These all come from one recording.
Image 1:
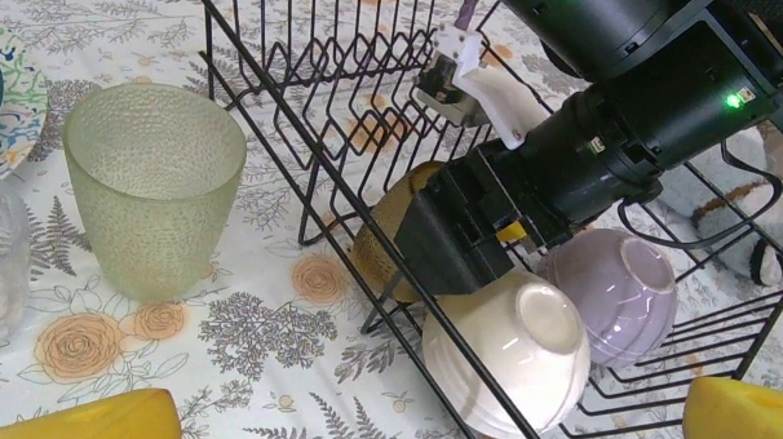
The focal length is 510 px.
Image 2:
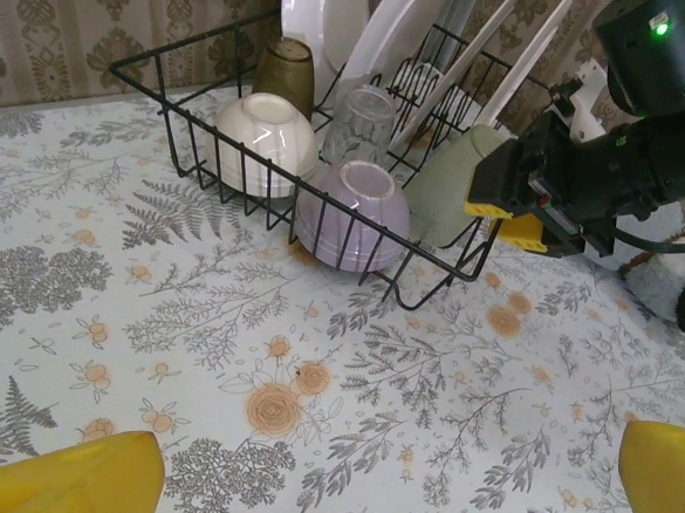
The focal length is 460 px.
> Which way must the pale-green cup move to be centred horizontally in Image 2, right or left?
left
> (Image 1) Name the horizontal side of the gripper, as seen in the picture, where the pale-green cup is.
left
